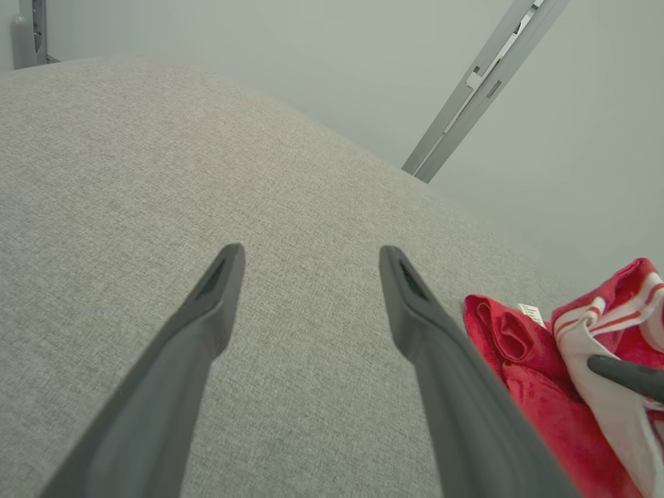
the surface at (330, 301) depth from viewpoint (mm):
234
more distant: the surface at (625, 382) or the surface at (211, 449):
surface at (625, 382)
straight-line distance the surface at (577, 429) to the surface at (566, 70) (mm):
674
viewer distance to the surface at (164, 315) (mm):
181
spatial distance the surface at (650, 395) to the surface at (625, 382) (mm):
12
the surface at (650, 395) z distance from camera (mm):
191
